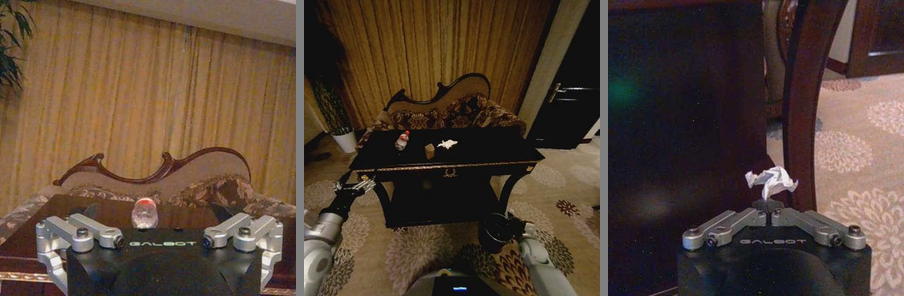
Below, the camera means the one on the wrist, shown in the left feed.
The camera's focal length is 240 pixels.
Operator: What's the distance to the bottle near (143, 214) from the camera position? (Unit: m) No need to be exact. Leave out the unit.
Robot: 0.59
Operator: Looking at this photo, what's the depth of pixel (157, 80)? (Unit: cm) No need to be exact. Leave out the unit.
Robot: 258
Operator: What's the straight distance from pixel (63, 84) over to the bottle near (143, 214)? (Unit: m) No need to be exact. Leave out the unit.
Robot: 2.17
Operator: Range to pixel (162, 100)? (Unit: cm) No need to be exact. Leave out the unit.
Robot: 259
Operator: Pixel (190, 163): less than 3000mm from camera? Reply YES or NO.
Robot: YES
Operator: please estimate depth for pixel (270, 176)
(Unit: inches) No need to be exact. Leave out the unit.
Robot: 112
